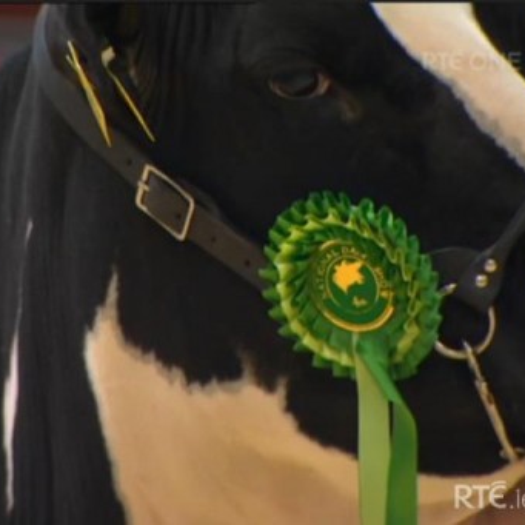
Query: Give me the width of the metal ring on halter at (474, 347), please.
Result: 0.04 m
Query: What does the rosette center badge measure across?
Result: 0.07 m
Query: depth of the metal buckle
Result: 2.03 m
